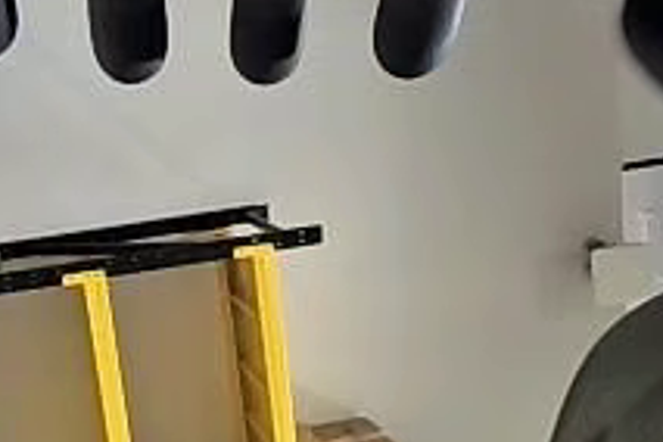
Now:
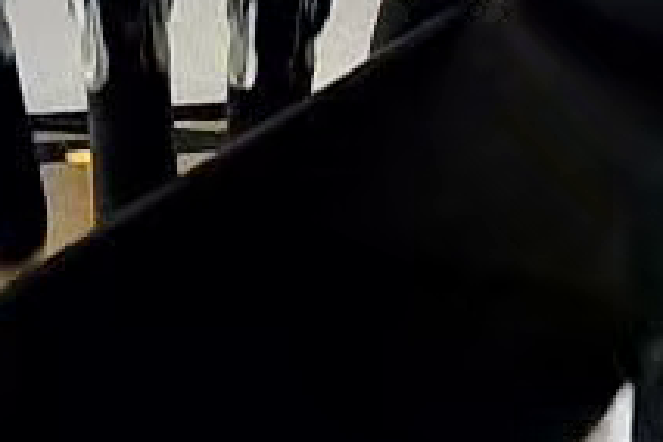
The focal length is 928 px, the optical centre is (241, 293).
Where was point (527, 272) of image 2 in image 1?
moved
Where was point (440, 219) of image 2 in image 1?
moved
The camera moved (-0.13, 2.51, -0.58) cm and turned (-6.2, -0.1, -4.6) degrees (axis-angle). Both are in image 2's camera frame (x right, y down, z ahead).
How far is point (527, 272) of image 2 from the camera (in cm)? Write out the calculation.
Match in image 1: it moved, so can't triangulate
Estimated depth ≈ 7.7 cm
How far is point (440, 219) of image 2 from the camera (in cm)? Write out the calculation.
Match in image 1: it moved, so can't triangulate
Estimated depth ≈ 8.1 cm
